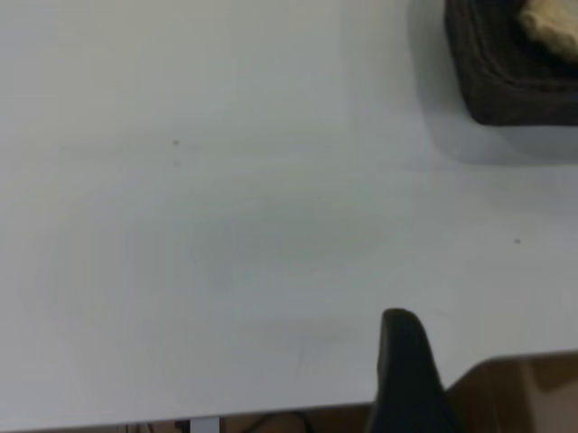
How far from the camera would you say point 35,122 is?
501 mm

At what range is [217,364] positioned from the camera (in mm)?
411

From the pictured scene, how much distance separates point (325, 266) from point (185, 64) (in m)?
0.24

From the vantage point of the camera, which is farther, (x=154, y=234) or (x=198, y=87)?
(x=198, y=87)

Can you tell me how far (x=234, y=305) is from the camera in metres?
0.43

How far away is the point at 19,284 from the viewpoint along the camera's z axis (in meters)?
0.44

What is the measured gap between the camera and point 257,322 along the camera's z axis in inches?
16.71

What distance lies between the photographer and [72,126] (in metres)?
0.50

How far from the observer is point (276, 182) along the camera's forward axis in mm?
476

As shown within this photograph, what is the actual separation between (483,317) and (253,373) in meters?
0.18

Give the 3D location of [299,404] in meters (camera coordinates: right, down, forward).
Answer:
(0.003, 0.131, 0.399)

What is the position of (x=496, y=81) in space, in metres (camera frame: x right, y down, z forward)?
(0.146, -0.103, 0.406)

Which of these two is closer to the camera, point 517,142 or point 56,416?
point 56,416

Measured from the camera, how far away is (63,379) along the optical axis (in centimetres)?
40.7

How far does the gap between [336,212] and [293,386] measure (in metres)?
0.15

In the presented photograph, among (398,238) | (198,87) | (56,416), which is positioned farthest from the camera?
(198,87)

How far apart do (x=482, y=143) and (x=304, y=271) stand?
198 mm

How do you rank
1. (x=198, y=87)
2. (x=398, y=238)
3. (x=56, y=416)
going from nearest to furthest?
(x=56, y=416) → (x=398, y=238) → (x=198, y=87)

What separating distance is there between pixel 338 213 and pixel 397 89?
5.56 inches

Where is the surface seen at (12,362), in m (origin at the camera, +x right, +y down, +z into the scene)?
(-0.209, 0.103, 0.413)

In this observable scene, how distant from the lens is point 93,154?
1.598 feet

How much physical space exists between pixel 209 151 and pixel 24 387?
0.770 feet
